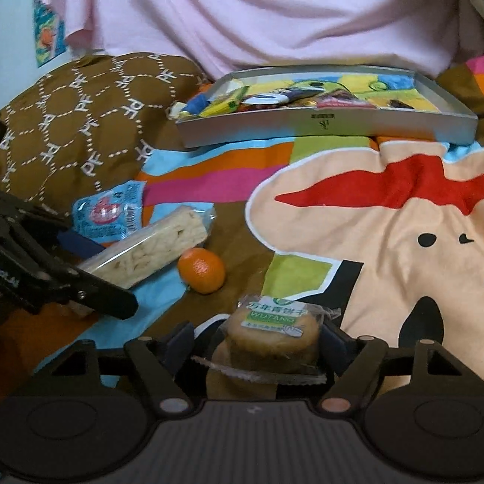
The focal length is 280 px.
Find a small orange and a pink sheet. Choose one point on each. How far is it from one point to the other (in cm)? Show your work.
Small orange: pixel (202, 271), depth ≈ 19.0 cm
Pink sheet: pixel (227, 36), depth ≈ 38.6 cm
Offset across the image ≈ 42.1 cm
Depth offset = 38.6 − 19.0 = 19.6 cm
Straight-line distance = √(offset across the image² + depth offset²) = √(42.1² + 19.6²) = 46.4 cm
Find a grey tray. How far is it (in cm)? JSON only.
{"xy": [454, 125], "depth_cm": 20.9}
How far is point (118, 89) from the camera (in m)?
0.315
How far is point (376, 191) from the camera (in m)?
0.205
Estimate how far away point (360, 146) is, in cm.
24.3
